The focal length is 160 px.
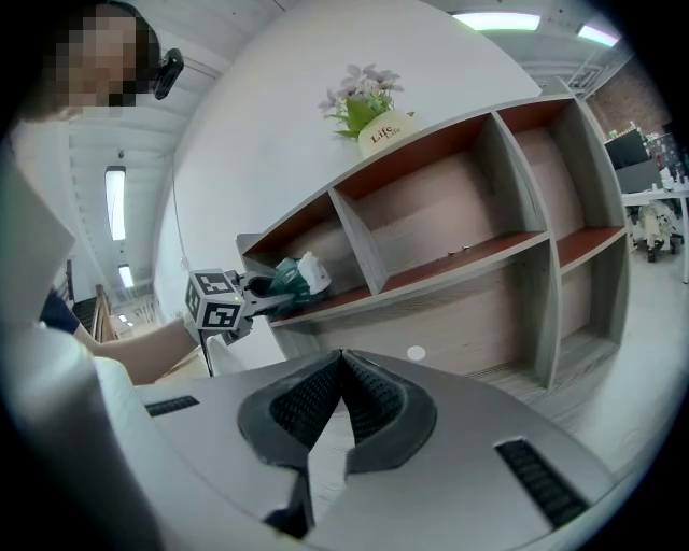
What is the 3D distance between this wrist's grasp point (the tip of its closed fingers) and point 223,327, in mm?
223

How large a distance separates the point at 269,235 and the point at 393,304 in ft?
1.12

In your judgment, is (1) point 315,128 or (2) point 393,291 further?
(1) point 315,128

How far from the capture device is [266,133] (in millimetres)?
441

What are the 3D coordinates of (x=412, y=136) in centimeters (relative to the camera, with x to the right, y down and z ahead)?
(10.3, -21.0, 19.4)

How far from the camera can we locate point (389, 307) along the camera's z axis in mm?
397

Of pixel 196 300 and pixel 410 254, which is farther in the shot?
pixel 410 254

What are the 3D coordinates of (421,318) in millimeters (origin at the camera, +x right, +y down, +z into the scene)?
(187, 110, 371)

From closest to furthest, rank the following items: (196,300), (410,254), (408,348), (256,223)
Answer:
(196,300)
(410,254)
(408,348)
(256,223)

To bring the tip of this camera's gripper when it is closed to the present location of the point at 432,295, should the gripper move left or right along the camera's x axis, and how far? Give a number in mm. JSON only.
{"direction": "right", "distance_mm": 209}

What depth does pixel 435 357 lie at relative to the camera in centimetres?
37.7

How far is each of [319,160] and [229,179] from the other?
473 millimetres

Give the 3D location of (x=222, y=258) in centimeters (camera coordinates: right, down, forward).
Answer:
(-59.6, -7.0, 67.7)

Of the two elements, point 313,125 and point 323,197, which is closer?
point 323,197

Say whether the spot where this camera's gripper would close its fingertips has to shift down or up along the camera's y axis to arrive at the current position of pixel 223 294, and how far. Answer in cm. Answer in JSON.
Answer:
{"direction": "up", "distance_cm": 2.2}

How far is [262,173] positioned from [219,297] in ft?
1.60

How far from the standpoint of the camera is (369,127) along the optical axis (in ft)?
0.76

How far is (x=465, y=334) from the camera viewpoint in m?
0.34

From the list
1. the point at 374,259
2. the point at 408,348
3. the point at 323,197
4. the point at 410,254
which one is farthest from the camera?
the point at 408,348

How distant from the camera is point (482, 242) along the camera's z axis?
0.28 meters

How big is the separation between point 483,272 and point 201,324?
1.753 feet

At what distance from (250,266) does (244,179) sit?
38.4cm

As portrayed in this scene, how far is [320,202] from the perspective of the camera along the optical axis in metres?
0.31

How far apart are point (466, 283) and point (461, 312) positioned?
0.07 m

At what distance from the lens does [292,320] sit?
0.37m

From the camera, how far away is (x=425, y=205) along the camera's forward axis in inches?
12.55

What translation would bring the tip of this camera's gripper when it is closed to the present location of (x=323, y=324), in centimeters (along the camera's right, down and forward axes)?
(-6.1, 10.7, 38.4)
